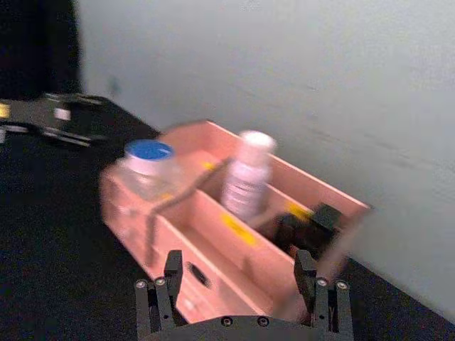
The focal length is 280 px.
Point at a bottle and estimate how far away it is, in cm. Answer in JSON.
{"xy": [249, 172], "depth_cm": 29.4}
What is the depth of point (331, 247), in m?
0.256
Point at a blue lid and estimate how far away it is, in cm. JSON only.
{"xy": [146, 149], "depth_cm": 33.5}
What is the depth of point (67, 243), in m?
0.372
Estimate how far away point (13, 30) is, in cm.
79.4
